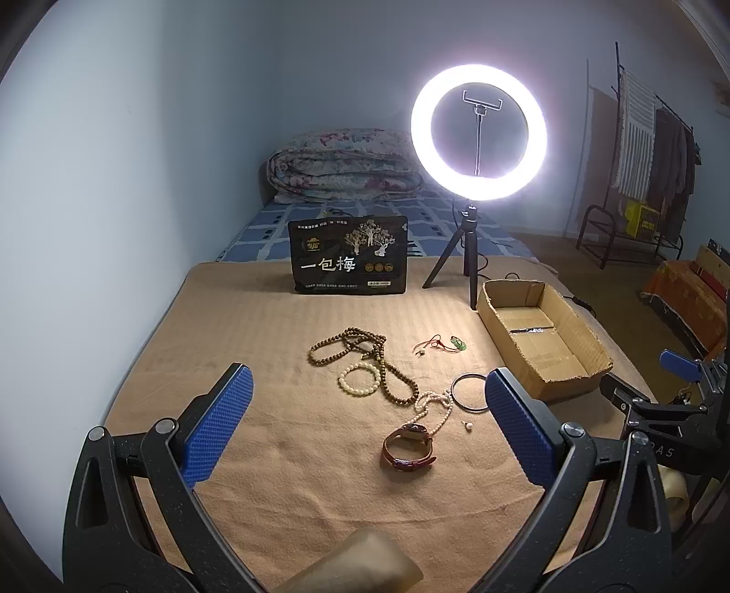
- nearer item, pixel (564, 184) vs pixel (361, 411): pixel (361, 411)
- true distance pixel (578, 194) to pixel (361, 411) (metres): 2.4
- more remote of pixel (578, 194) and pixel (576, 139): pixel (578, 194)
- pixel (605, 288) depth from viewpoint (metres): 1.2
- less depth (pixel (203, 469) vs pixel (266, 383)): pixel (203, 469)
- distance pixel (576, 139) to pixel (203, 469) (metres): 2.5
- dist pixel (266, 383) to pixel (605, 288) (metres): 1.8
